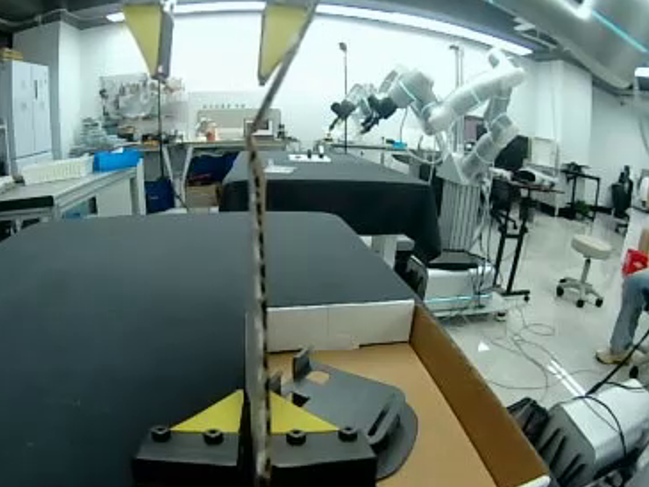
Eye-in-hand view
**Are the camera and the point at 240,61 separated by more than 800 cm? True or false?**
False.

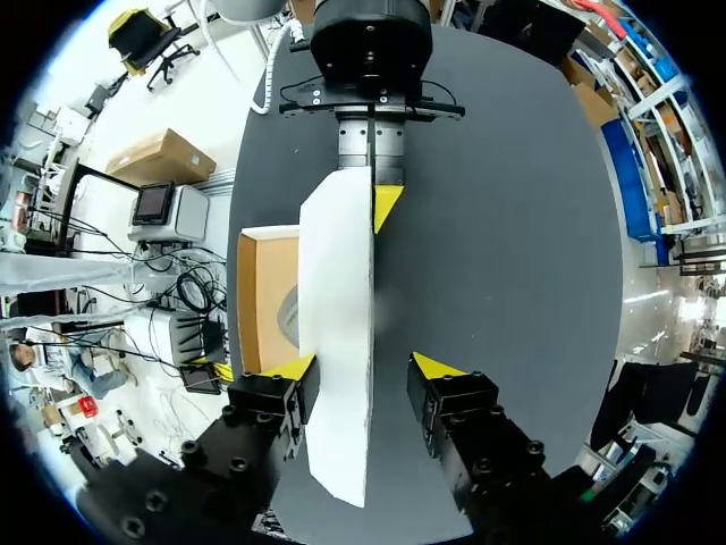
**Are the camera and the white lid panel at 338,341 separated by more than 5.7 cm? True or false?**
True.

